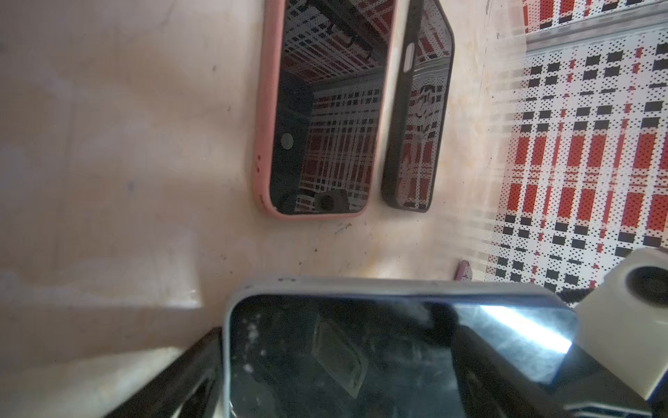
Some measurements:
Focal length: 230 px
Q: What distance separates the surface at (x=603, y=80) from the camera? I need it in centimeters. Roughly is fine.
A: 53 centimeters.
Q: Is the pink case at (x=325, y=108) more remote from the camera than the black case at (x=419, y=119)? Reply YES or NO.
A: NO.
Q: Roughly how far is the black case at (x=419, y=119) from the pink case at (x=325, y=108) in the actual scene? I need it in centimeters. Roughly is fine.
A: 10 centimeters.
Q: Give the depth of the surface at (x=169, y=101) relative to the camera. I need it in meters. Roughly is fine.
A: 0.07 meters.
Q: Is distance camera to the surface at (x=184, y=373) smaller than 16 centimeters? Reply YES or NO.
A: YES.
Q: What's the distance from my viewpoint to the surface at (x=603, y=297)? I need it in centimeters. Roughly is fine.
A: 15 centimeters.
